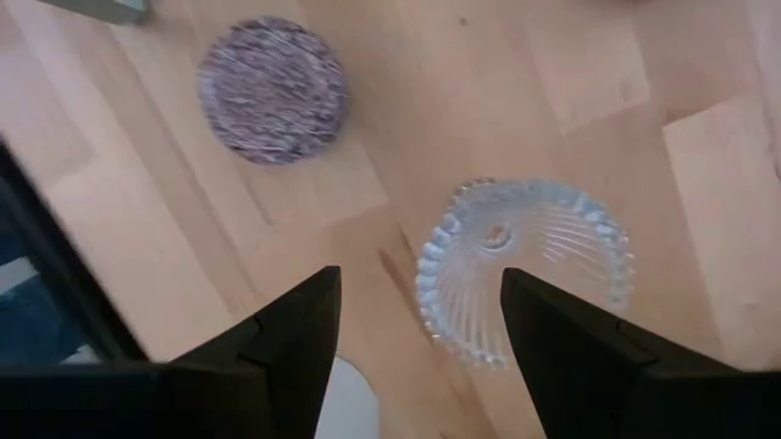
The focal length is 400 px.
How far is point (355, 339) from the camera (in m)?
0.233
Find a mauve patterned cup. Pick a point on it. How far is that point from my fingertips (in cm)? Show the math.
Where the fingertips would meet: at (426, 287), depth ≈ 10.9 cm
Mauve patterned cup: at (272, 73), depth ≈ 16.2 cm
Ahead = object depth - fingertip depth = 16.2 - 10.9 = 5.3 cm
Right of the fingertips ≈ -5.8 cm
Down from the fingertips ≈ -7.9 cm
Distance = sqrt(ahead^2 + right^2 + down^2) = sqrt(5.3^2 + (-5.8)^2 + (-7.9)^2) = 11.1 cm
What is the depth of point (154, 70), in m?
0.203
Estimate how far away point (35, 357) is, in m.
0.256
